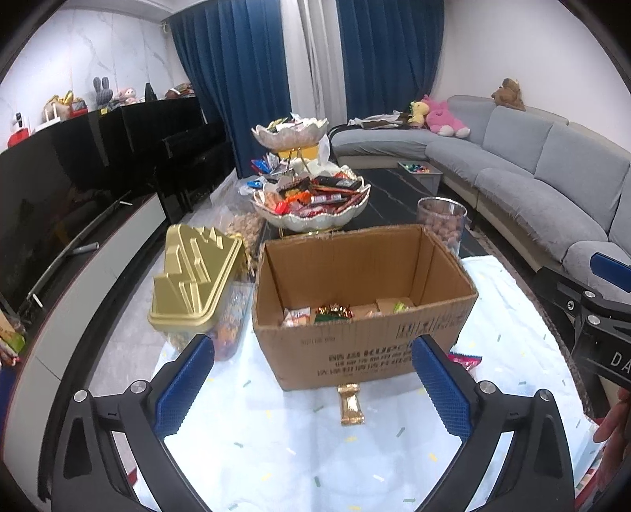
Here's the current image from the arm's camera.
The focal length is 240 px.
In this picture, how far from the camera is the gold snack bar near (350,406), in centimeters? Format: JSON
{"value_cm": 27.4}
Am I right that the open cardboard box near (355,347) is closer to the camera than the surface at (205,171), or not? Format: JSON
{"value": true}
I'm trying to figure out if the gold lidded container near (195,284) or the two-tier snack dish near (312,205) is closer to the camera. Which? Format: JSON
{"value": "gold lidded container"}
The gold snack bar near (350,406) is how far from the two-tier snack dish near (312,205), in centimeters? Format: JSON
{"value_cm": 39.6}
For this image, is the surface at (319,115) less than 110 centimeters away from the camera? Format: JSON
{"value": false}
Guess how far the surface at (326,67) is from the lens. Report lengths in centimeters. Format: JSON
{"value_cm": 187.9}
